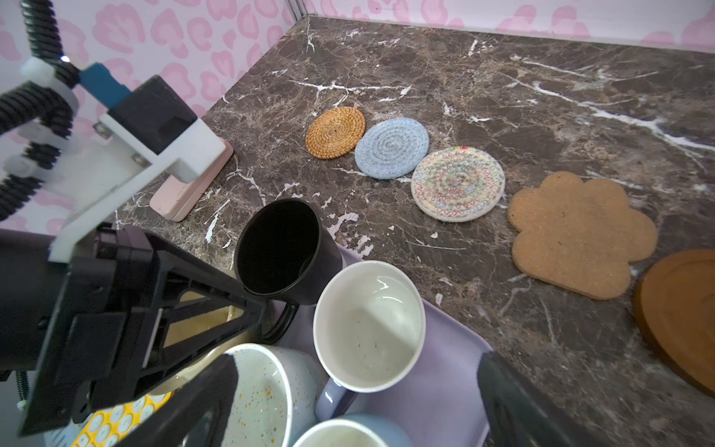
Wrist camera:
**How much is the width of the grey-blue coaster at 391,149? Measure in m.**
0.107

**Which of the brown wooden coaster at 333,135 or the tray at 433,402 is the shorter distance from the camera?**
tray

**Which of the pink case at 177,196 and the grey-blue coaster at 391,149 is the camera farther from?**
pink case

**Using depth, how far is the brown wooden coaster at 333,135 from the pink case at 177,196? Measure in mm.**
283

